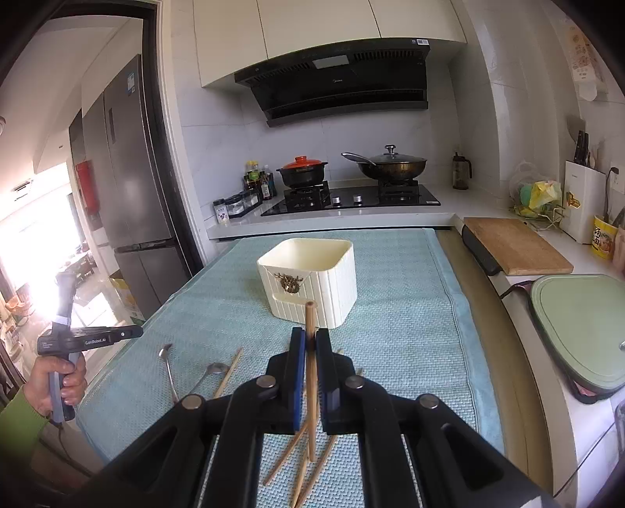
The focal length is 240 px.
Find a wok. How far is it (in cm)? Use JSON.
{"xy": [392, 164], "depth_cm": 85.9}
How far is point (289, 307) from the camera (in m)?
0.459
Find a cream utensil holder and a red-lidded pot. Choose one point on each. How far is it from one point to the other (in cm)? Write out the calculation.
Cream utensil holder: at (312, 285), depth: about 40.0 cm
Red-lidded pot: at (301, 172), depth: about 104.1 cm
Gap in the image plane: about 47.6 cm
Depth gap = 104.1 - 40.0 = 64.1 cm
Distance = sqrt(gap in the image plane^2 + depth gap^2) = sqrt(47.6^2 + 64.1^2) = 79.8 cm
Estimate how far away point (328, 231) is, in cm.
86.4
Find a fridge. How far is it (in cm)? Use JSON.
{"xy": [129, 183], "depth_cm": 97.9}
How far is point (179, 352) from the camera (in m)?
0.435
